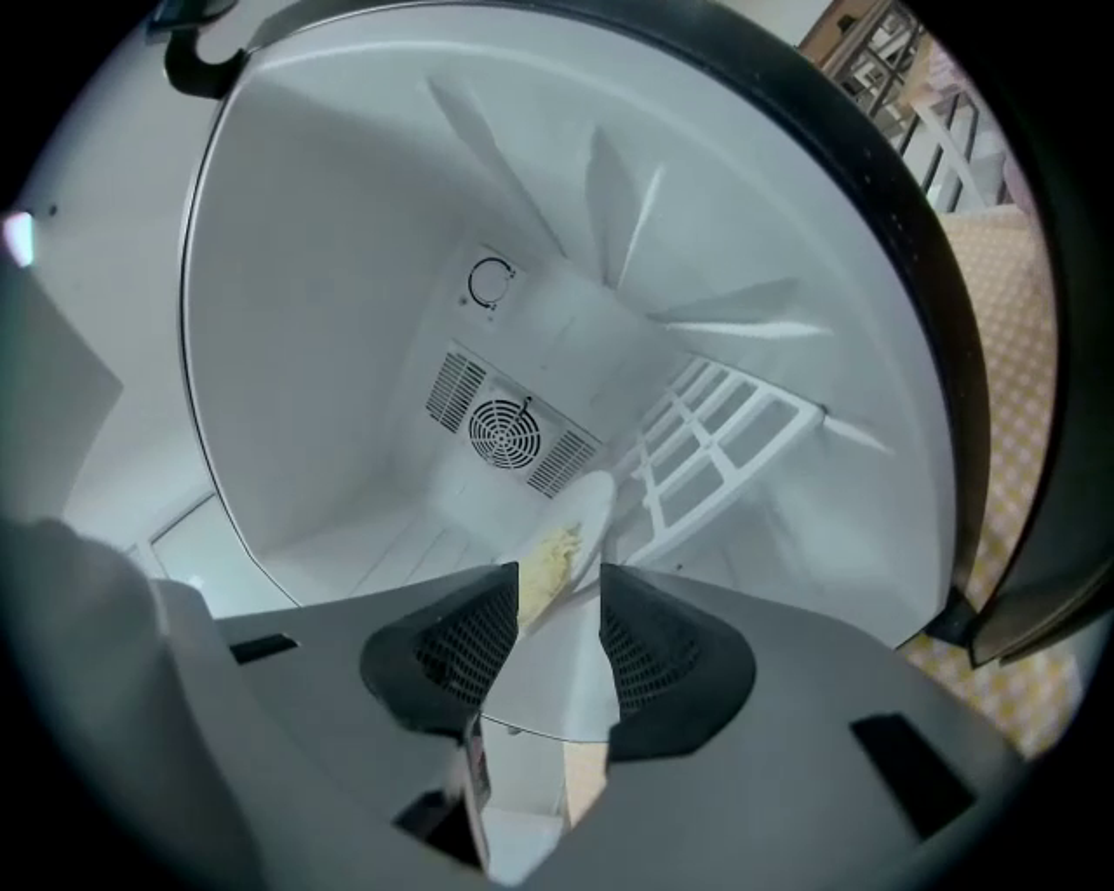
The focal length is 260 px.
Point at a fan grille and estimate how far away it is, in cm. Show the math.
Location: (505, 432)
Endpoints: (469, 425), (540, 443)
Size in the image = √((540 - 469)² + (443 - 425)²) = 73 px
True size ≈ 8.1 cm
Depth = focal length · true size / size in the image = 260 · 8.1 / 73 = 28.8 cm
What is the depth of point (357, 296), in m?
0.14
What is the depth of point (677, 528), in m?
0.09
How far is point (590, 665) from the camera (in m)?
0.28
